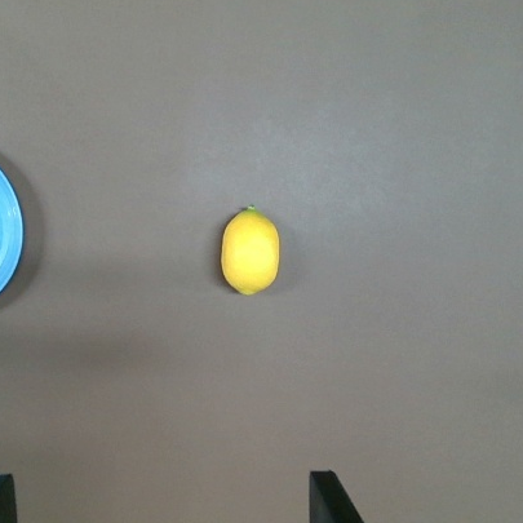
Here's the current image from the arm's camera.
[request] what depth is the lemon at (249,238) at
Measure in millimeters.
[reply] Measured from the camera, the lemon at (249,238) is 494 millimeters away.
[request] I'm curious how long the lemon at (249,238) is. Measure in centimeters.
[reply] Based on the photo, the length of the lemon at (249,238) is estimated at 9.1 centimeters.
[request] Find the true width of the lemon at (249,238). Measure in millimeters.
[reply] A gripper closing on the lemon at (249,238) needs an opening of about 55 millimeters.
